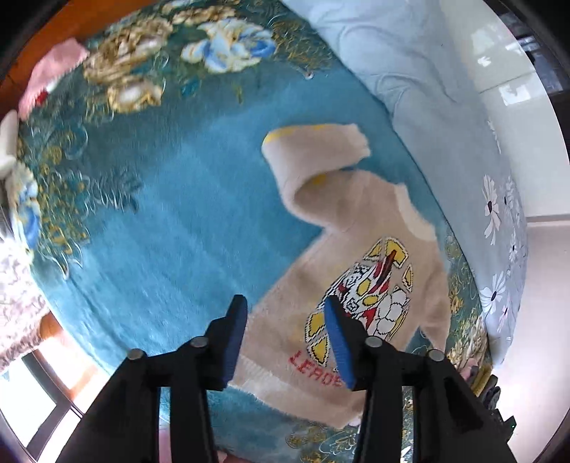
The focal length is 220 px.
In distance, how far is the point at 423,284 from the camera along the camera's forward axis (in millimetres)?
347

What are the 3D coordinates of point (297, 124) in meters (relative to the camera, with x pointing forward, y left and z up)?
(0.328, -0.024, 0.197)

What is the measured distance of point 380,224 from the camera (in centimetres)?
32.5

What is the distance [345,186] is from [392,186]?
4.09 inches

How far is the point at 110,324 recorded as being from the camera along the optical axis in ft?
0.74

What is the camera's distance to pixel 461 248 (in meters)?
0.44

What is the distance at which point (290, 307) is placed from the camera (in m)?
0.30

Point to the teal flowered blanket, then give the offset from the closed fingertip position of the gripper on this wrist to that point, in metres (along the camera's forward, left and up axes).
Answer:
(171, 214), offset (0.133, 0.148, 0.073)

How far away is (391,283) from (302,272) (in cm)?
15.4

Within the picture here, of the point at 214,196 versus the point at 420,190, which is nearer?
the point at 214,196

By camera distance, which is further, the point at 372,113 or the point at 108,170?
the point at 372,113

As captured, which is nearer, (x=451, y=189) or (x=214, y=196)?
(x=214, y=196)

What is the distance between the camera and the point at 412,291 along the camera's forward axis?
1.111ft

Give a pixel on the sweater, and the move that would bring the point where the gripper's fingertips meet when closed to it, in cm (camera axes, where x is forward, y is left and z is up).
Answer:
[342,271], offset (17.9, -8.6, -0.6)

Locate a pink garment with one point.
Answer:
[50, 75]

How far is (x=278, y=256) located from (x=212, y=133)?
206 mm

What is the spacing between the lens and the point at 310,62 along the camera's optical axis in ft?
1.12

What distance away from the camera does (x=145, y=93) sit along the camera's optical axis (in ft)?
0.80

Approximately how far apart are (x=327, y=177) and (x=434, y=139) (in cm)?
31.1

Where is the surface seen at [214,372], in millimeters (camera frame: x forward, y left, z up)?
(66, 24, -46)
